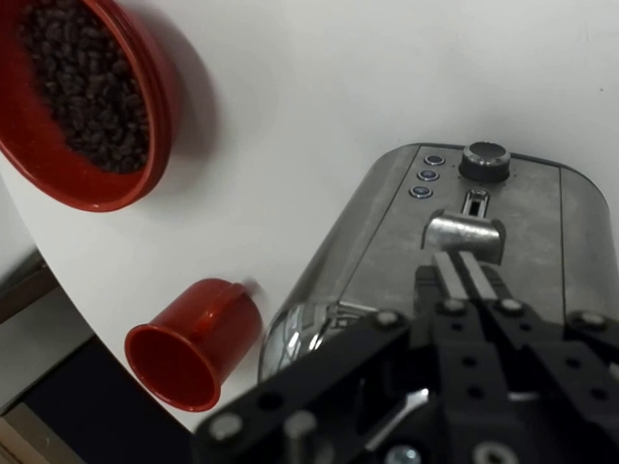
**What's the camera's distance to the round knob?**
0.258 m

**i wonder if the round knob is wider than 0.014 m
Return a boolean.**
true

